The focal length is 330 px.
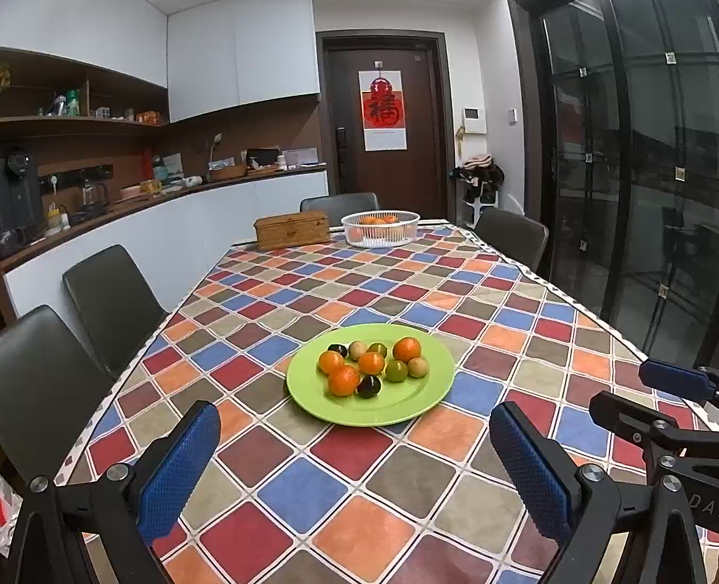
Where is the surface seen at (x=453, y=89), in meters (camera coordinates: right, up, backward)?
(0.715, 1.556, -2.098)

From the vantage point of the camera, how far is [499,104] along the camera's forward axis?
6.323 ft

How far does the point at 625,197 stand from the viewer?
110.3 cm

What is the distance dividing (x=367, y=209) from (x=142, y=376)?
3.955 feet

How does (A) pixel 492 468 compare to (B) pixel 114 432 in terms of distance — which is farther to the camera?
(B) pixel 114 432

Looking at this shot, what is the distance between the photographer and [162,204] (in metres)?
1.462

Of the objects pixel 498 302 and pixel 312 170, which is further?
pixel 312 170

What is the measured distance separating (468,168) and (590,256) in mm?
1077

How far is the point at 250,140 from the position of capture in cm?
209.0

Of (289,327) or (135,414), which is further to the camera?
(289,327)

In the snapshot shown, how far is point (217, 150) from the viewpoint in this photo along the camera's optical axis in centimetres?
207.5

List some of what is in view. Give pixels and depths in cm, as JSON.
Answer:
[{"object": "green plate", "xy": [428, 396], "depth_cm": 36.2}, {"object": "checked tablecloth", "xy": [359, 482], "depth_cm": 27.8}]

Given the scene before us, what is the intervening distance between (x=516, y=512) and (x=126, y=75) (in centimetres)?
216.8

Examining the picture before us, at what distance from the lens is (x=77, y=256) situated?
819mm

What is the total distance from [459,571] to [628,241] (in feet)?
5.266

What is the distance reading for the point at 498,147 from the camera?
210.1 cm

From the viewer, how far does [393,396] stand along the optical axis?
38.4 centimetres

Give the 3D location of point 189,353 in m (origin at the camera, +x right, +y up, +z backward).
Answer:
(-0.298, -0.106, -0.514)
